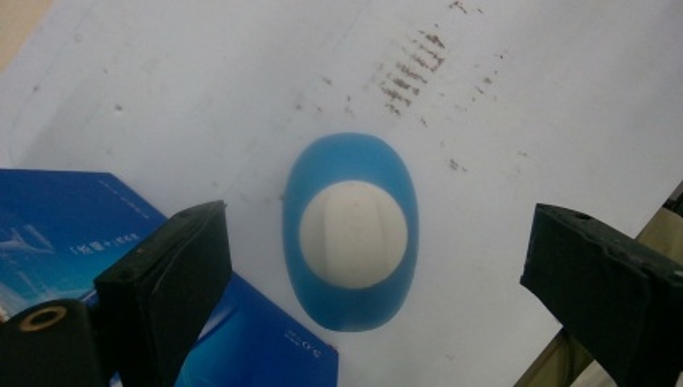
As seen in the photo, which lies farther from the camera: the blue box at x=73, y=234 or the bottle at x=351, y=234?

That would be the blue box.

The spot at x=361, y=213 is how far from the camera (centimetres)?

Looks like 9.6 centimetres.

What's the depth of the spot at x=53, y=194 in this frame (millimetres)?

About 211 millimetres.

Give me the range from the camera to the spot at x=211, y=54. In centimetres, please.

28.7 centimetres from the camera.

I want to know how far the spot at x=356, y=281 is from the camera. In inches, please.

Roughly 4.1 inches from the viewpoint.

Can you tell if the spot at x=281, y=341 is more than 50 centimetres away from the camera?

no

